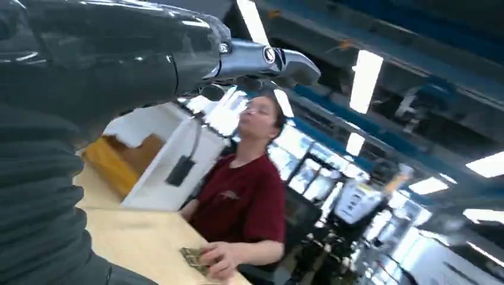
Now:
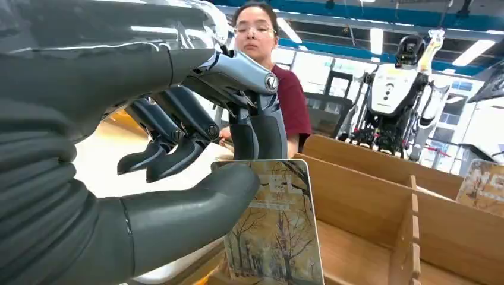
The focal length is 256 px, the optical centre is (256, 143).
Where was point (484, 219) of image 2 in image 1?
out of view
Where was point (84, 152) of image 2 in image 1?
hidden
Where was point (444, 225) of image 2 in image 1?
out of view
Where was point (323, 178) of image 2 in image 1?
out of view
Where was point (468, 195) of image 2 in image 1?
out of view
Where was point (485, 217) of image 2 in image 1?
out of view
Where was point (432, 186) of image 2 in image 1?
out of view
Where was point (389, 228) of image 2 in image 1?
out of view
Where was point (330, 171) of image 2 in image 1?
out of view
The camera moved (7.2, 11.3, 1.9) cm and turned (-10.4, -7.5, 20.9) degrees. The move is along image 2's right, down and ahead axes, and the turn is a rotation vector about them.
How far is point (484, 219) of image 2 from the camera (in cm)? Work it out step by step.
Match in image 1: out of view, so can't triangulate
Depth ≈ 17.1 cm
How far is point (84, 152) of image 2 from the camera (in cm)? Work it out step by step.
Match in image 1: hidden, so can't triangulate
Depth ≈ 41.1 cm
